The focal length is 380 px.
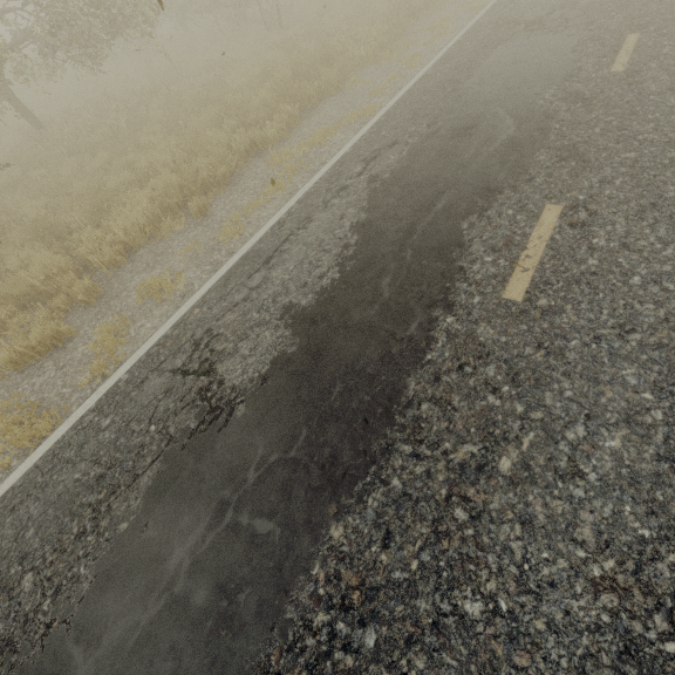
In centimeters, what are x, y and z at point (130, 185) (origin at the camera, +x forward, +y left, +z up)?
(829, 453, 334)

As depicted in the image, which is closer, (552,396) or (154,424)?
(552,396)

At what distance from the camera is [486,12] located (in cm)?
911

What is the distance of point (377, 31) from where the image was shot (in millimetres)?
9970

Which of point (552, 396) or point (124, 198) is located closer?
point (552, 396)

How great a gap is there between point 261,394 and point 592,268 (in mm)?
3306

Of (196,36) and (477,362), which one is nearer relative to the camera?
(477,362)

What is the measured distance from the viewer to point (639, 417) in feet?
8.38

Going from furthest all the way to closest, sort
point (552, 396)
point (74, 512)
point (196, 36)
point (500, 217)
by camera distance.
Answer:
1. point (196, 36)
2. point (500, 217)
3. point (74, 512)
4. point (552, 396)

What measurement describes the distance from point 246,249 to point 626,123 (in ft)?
17.2

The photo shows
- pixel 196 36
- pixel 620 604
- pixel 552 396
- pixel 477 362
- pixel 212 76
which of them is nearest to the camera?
pixel 620 604

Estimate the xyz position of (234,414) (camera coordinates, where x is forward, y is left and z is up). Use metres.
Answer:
(3.53, 0.94, -0.71)

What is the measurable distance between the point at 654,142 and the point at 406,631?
18.4 ft

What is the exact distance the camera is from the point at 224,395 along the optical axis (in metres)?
3.71

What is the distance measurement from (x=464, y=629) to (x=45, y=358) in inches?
230

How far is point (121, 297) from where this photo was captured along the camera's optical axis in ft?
18.8

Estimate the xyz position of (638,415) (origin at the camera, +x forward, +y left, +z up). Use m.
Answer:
(2.57, -2.10, -0.54)

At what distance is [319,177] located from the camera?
6083 mm

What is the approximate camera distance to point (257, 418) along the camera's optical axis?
3.42 meters

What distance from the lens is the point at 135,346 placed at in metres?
4.85

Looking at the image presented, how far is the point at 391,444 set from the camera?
2910 millimetres

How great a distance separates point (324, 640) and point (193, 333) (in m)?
3.28

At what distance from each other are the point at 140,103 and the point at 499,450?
14.4 metres
